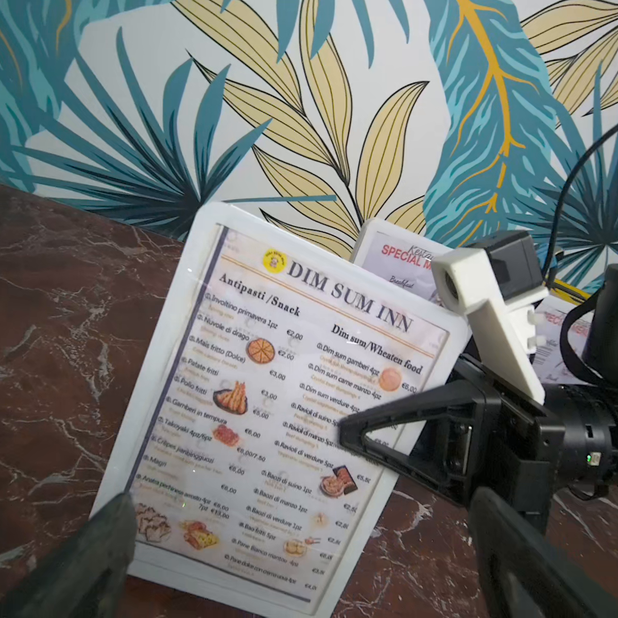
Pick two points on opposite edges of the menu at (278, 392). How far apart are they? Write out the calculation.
Physical span ≈ 18.8 cm
Edge pixels: (196, 561), (338, 271)
Span in pixels = √((338 − 196)² + (561 − 271)²) = 323 px
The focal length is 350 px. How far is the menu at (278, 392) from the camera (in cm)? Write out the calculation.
Depth = focal length × physical span / span in pixels = 350 × 18.8 / 323 = 20.4 cm
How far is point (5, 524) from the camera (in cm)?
22.3
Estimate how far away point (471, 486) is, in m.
0.194
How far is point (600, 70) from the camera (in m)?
0.539
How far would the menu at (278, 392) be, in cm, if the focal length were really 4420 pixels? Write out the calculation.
Depth = focal length × physical span / span in pixels = 4420 × 18.8 / 323 = 257.3 cm
